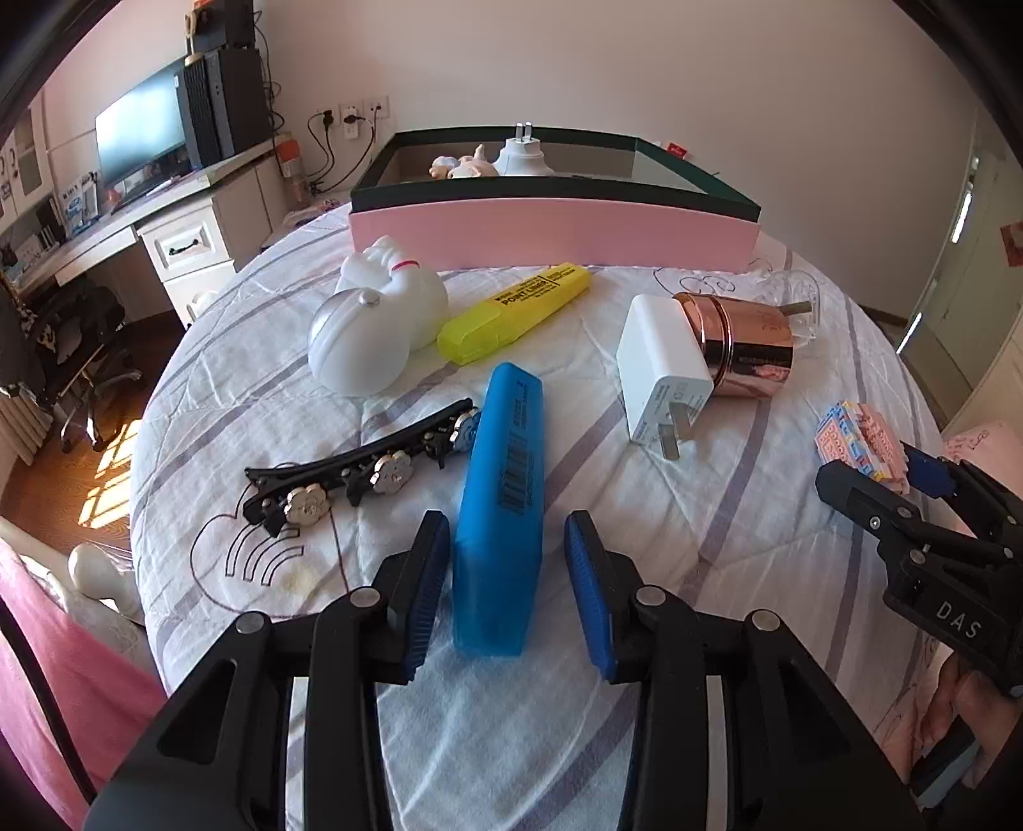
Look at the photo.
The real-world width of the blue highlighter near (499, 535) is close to 2.4 centimetres.
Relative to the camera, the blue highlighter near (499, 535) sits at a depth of 10.2 centimetres.
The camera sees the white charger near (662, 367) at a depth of 12.4 centimetres.
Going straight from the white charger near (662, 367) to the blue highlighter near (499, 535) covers 7.6 centimetres.
